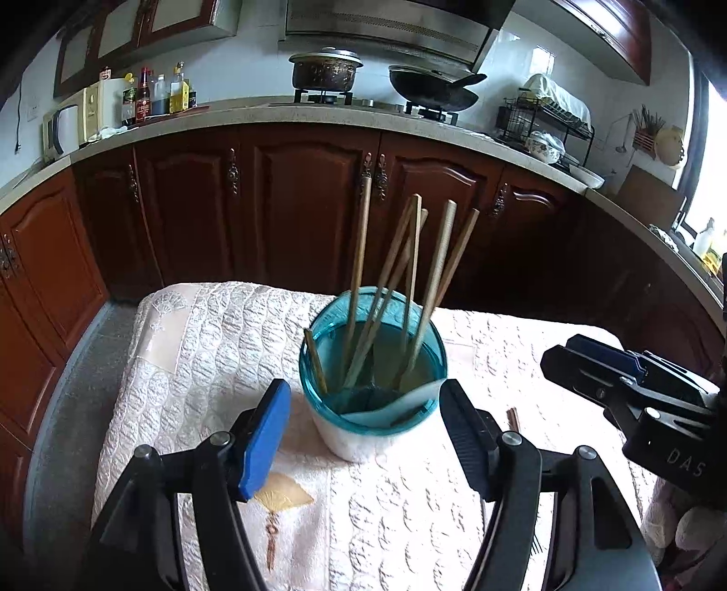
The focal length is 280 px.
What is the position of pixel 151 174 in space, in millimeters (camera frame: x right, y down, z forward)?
(-700, -455, 638)

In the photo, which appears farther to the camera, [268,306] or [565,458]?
[268,306]

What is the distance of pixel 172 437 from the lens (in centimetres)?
23.8

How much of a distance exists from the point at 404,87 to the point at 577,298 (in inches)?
39.19

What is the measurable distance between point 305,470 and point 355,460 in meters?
0.05

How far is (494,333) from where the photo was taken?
0.38 metres

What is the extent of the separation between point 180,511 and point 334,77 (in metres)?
1.07

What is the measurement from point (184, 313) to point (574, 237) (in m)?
1.21

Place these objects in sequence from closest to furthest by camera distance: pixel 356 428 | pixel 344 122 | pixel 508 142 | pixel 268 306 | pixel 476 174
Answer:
1. pixel 356 428
2. pixel 268 306
3. pixel 344 122
4. pixel 476 174
5. pixel 508 142

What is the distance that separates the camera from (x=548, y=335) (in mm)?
387

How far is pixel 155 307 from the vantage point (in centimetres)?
32.7

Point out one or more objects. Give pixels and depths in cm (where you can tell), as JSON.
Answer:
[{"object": "white sheet", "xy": [400, 407], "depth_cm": 21.0}, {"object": "pot", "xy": [325, 68]}, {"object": "stone counter", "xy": [227, 114], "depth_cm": 55.9}, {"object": "dish rack", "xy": [545, 118], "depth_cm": 90.3}, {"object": "teal glass cup", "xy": [327, 396]}, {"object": "quilted pale-pink tablecloth", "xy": [205, 346], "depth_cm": 30.8}]

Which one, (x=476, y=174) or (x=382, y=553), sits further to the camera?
(x=476, y=174)

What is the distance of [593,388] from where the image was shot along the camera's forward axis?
0.09 metres

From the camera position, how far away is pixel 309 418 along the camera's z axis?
0.965 feet

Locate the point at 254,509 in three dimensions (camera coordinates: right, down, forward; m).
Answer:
(-0.105, 0.191, 0.206)

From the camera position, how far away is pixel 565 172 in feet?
2.41

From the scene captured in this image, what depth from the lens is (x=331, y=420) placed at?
7.38 inches
